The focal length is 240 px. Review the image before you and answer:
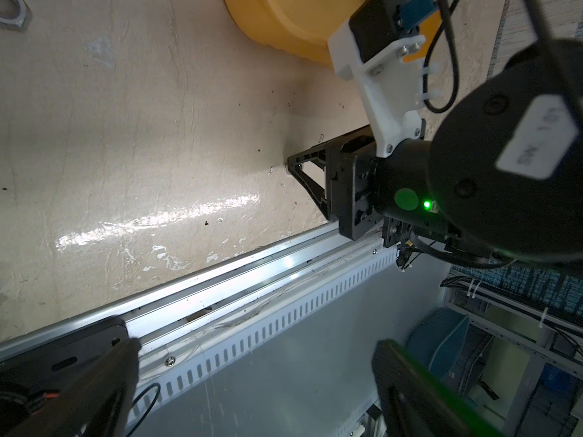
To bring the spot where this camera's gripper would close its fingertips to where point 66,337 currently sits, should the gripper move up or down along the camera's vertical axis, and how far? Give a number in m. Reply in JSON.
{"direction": "down", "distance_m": 0.038}

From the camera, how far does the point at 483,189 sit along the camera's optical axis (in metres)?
0.097

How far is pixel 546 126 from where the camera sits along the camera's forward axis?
0.285 feet

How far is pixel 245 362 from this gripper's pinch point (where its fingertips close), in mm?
250

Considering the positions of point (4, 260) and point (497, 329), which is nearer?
point (4, 260)

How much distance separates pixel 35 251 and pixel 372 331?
1.788ft

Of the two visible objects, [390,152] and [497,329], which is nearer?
[390,152]

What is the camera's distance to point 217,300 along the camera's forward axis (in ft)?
0.845

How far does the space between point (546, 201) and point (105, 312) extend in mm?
264

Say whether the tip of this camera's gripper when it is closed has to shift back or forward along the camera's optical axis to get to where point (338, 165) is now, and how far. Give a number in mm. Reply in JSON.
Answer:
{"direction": "forward", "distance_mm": 100}

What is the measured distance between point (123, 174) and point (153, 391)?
0.657 feet

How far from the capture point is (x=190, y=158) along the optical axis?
200 mm

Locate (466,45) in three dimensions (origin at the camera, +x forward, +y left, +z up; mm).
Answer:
(473, -310, 291)

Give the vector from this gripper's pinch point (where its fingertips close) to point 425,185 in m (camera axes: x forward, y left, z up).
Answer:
(0.078, -0.099, 0.069)

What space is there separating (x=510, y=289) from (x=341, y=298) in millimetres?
528

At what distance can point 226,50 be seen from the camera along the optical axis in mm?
196

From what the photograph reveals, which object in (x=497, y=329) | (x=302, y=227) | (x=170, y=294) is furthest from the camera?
(x=497, y=329)

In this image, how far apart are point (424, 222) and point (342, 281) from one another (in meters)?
0.237

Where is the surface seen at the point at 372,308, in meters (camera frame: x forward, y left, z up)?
(0.501, -0.152, -0.163)

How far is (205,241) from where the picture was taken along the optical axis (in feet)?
0.755

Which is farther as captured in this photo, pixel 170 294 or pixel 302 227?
pixel 302 227

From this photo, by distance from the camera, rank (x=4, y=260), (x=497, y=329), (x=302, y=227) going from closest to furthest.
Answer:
1. (x=4, y=260)
2. (x=302, y=227)
3. (x=497, y=329)

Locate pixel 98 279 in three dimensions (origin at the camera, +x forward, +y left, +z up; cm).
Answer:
(17.6, 15.2, -4.5)

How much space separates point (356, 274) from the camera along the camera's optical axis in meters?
0.424

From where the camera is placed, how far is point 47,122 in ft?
0.441

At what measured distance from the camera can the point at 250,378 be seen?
0.324m

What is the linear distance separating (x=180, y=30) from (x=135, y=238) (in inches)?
6.05
